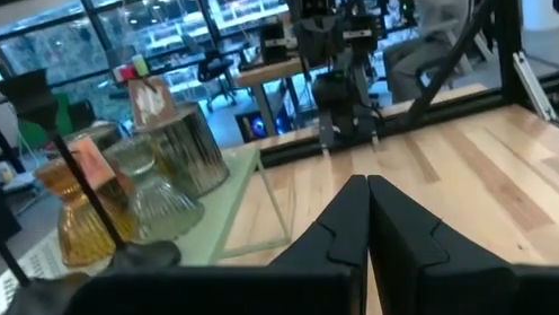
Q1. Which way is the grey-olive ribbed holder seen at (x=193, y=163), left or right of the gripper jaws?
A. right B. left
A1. B

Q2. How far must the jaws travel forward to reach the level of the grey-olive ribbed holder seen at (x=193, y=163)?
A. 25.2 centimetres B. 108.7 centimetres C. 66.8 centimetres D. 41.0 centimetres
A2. A

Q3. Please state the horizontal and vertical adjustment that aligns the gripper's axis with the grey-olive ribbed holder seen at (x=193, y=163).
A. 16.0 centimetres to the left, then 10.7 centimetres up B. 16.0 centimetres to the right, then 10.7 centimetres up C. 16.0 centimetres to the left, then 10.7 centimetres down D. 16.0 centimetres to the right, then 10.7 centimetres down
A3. C

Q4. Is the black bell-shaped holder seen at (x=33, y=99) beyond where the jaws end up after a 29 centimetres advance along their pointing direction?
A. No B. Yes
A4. A

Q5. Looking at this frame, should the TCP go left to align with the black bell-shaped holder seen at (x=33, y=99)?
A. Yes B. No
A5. A

